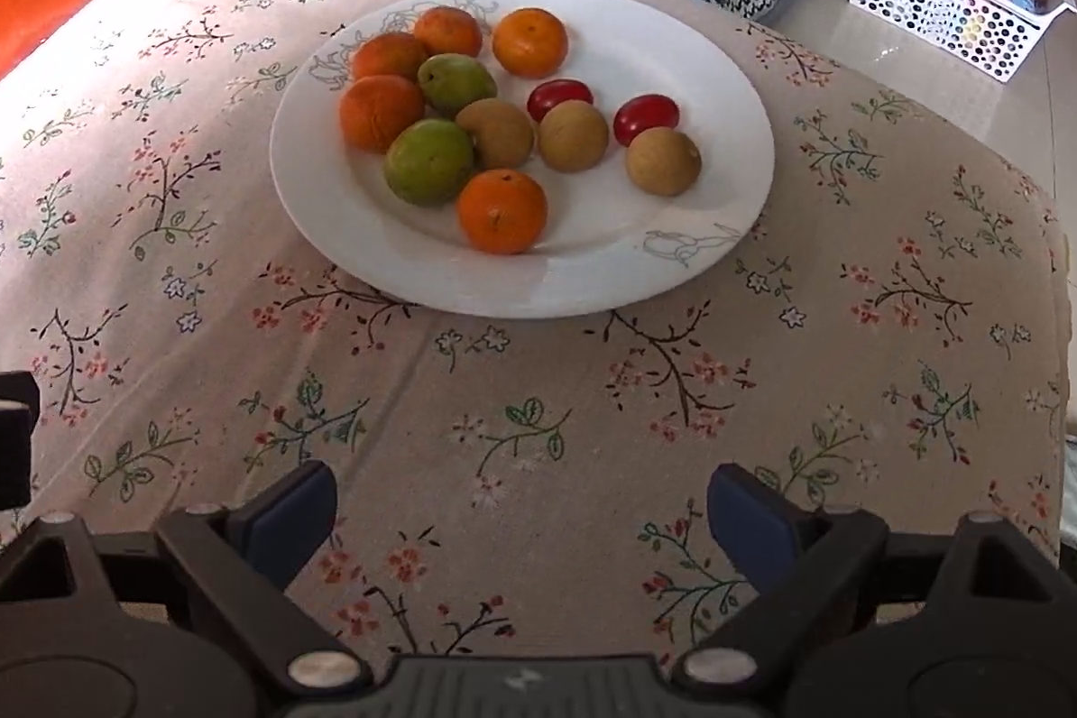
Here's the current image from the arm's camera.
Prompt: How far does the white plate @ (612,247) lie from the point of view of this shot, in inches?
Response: Maybe 9.2in.

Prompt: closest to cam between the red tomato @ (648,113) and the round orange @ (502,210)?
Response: The round orange is closer.

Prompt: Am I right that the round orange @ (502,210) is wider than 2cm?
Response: yes

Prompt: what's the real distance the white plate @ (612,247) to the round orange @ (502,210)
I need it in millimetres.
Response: Around 43mm, point to point.

